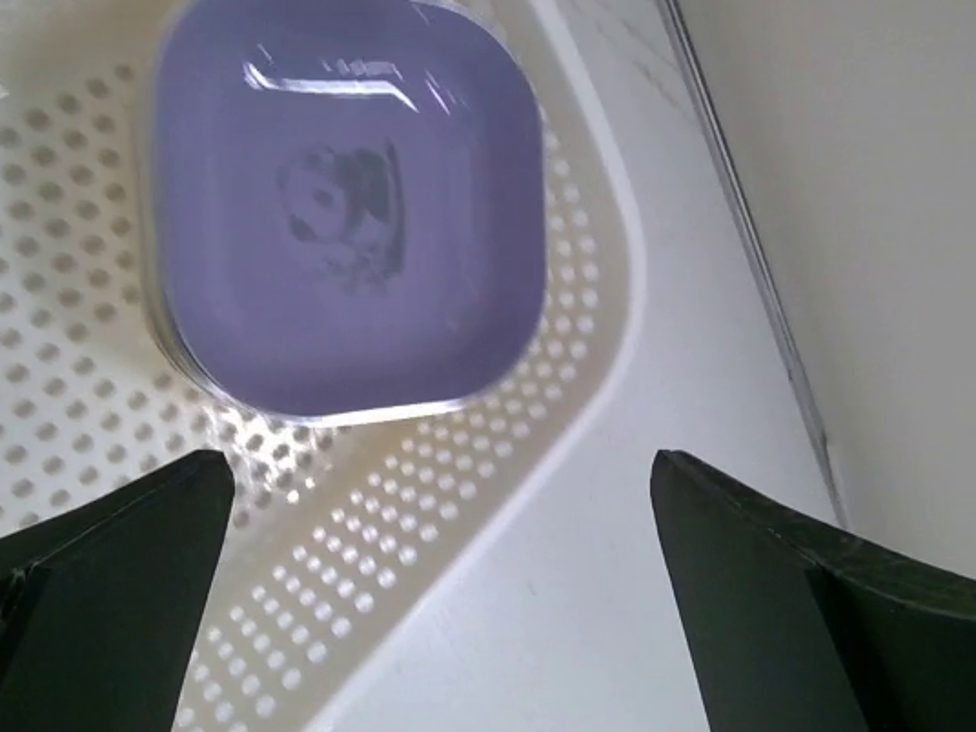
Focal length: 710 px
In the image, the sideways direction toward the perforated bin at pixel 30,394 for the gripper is left.
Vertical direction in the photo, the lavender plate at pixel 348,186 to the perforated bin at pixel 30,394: down.
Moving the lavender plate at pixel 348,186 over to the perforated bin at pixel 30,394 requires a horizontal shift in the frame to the left.
